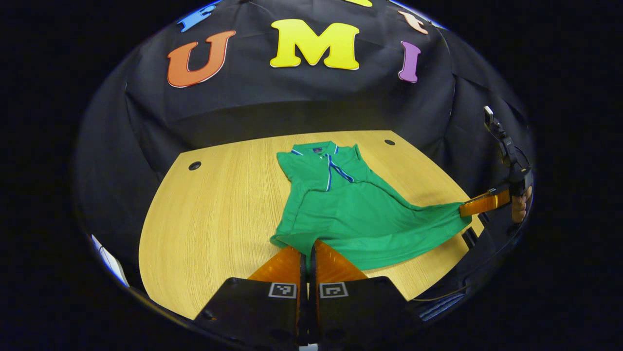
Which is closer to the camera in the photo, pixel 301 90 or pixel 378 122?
pixel 301 90

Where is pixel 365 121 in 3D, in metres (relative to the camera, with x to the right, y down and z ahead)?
(0.255, -0.305, 0.654)

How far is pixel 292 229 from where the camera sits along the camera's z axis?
31.8 centimetres

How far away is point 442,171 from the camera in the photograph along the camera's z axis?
0.53 meters

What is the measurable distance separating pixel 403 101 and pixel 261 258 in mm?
848

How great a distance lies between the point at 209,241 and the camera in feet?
0.92

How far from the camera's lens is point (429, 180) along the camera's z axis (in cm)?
47.6

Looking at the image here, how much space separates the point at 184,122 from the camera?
43.0cm

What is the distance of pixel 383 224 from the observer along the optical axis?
32.8 centimetres

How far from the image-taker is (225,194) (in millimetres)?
406

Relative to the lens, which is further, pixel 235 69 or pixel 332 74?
pixel 332 74

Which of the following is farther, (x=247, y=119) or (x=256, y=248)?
(x=247, y=119)

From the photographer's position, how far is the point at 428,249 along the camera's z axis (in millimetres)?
244

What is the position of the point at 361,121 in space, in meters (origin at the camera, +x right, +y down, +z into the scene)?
(0.238, -0.301, 0.657)

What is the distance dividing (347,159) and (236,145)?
46.1 centimetres

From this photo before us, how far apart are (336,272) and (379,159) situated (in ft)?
1.78

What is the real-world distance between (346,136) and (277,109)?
13.07 inches

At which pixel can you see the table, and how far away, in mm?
[204, 229], 306 mm
